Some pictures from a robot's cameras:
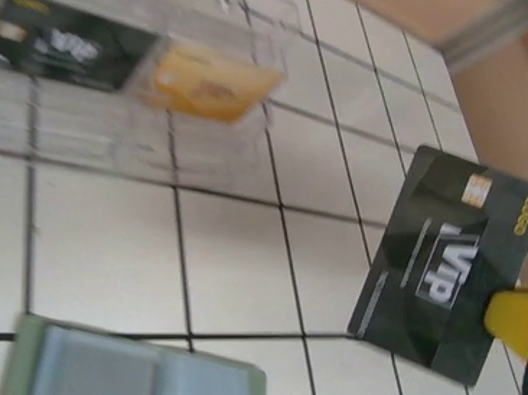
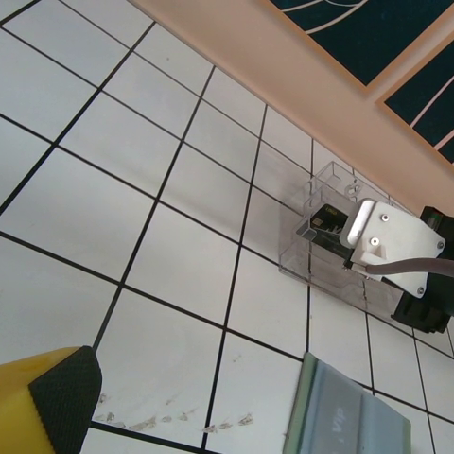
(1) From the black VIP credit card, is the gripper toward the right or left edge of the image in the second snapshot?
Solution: Left
